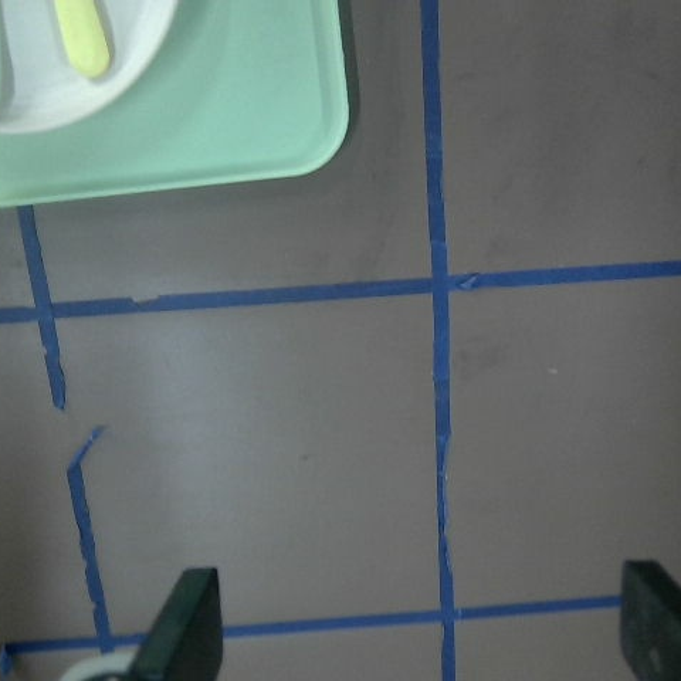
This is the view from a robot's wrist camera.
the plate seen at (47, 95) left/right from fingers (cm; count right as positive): -19.2
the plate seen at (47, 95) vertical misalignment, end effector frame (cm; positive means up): 17.3
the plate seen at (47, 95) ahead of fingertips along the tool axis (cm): 22.2
